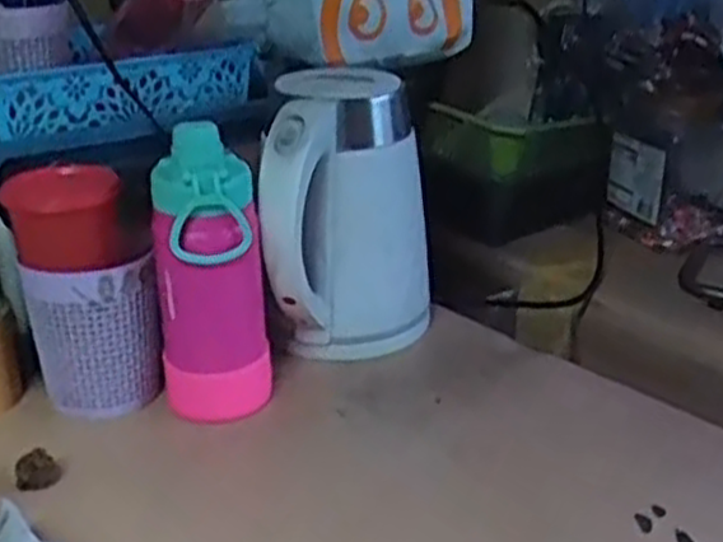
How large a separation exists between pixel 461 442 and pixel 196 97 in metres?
0.36

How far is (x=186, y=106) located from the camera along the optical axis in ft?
2.62

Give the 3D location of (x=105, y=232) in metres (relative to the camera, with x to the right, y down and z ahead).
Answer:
(-0.177, -0.027, 0.674)

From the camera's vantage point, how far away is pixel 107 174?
683 mm

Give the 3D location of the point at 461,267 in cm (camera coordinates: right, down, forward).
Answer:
(11.0, -0.3, 105.1)

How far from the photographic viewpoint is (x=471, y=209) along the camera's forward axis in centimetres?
105.8

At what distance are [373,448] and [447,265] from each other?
40.0 centimetres

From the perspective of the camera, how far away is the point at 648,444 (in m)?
0.65

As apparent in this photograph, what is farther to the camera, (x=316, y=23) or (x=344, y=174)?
(x=316, y=23)

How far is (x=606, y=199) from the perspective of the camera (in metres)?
1.06

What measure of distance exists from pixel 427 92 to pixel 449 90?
3.2 centimetres

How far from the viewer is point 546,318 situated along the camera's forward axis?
974mm

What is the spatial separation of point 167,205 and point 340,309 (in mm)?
181

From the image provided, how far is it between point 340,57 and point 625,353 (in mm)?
404

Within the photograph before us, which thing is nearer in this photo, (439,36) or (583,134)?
(439,36)

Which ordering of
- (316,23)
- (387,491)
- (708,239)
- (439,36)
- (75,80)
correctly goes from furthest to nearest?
1. (708,239)
2. (439,36)
3. (316,23)
4. (75,80)
5. (387,491)

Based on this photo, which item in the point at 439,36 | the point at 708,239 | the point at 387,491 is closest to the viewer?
the point at 387,491

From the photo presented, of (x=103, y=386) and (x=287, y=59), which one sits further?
(x=287, y=59)

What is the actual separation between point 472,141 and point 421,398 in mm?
378

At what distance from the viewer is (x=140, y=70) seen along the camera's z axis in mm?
763

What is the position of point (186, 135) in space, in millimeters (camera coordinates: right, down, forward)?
(-119, -92, 662)

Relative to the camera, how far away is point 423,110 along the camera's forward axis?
3.625ft

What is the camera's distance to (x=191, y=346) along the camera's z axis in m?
0.69
